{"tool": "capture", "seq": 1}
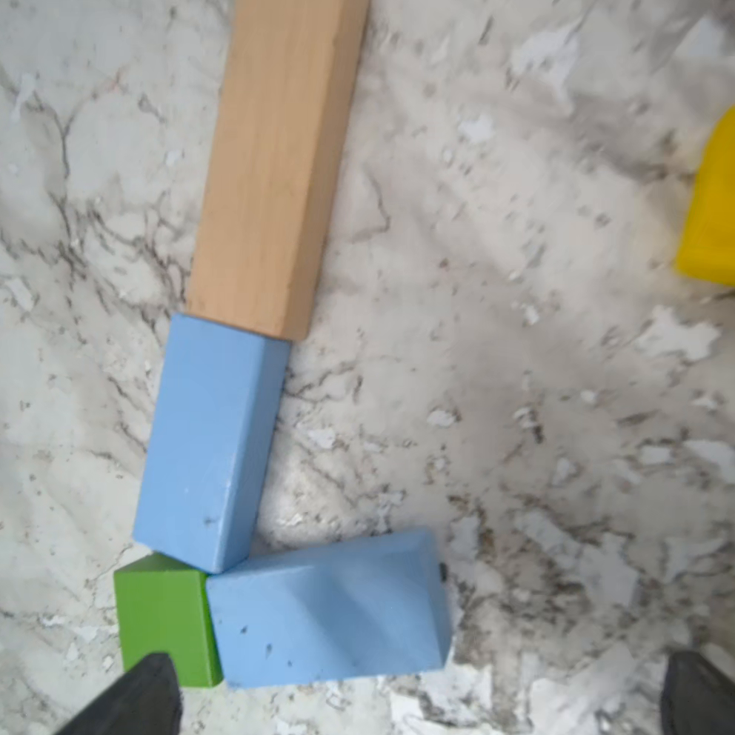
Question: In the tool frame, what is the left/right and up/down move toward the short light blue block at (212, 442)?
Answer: Approximately 5.2 cm to the left and 2.1 cm up.

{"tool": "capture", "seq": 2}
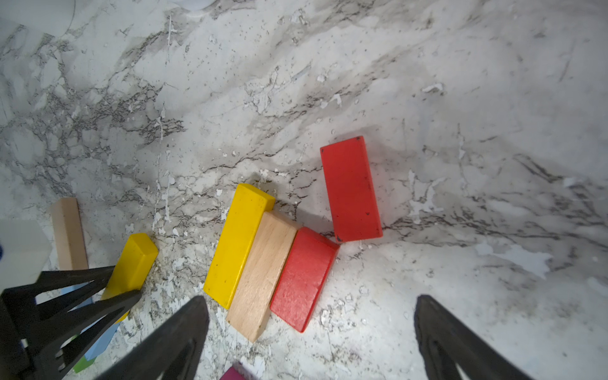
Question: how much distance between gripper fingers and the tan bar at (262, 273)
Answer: Something like 7.3 cm.

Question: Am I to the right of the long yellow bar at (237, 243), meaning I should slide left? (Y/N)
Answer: Y

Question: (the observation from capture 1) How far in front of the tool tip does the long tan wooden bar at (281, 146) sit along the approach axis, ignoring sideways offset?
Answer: The long tan wooden bar at (281, 146) is 7.3 cm ahead.

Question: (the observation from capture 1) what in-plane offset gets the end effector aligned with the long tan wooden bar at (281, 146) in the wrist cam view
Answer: Move the gripper 3.2 cm to the left and 8.5 cm up.

